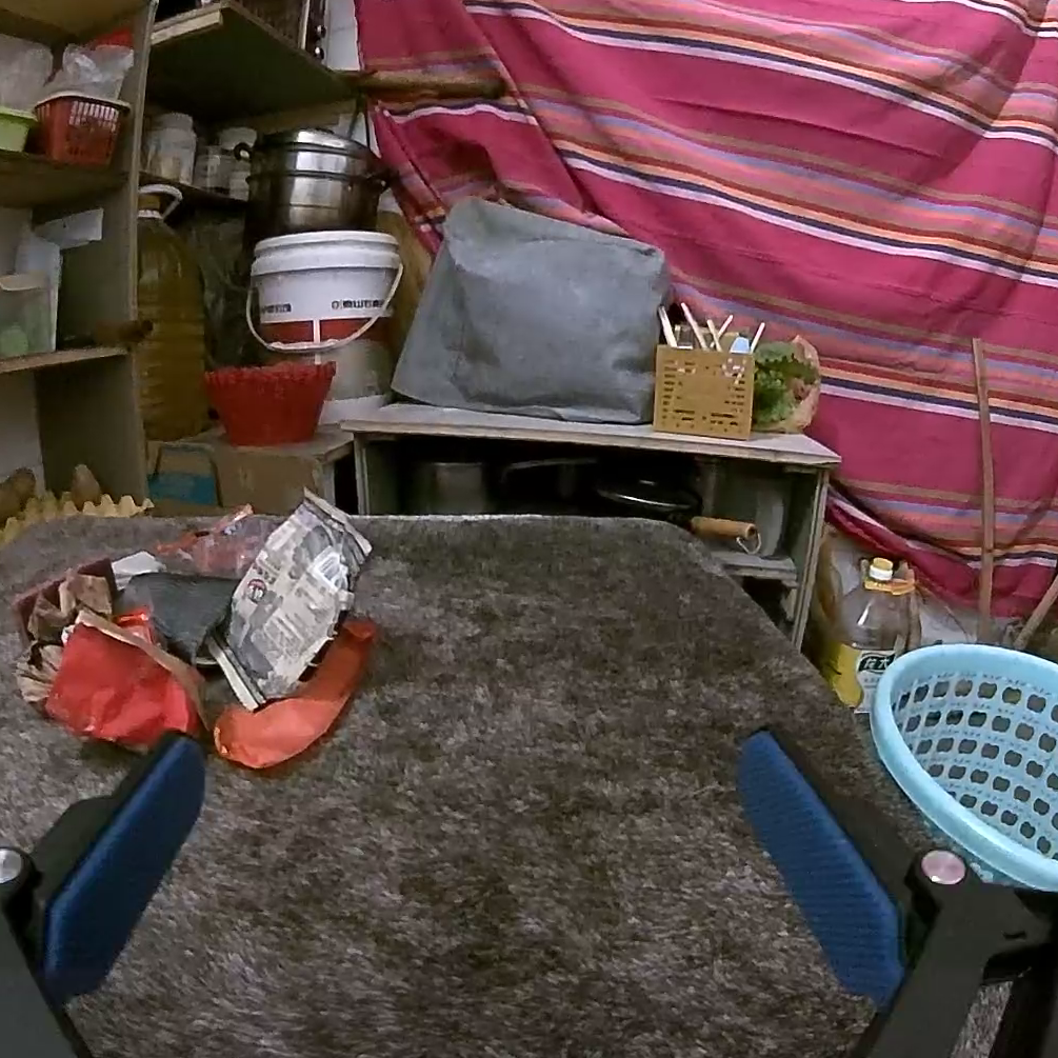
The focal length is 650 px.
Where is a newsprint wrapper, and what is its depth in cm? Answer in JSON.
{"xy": [294, 596], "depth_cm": 36.5}
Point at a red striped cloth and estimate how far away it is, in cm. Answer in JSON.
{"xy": [832, 83], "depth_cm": 90.6}
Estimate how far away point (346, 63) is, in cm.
117.9
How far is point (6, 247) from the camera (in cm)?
82.4
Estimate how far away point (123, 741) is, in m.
0.277
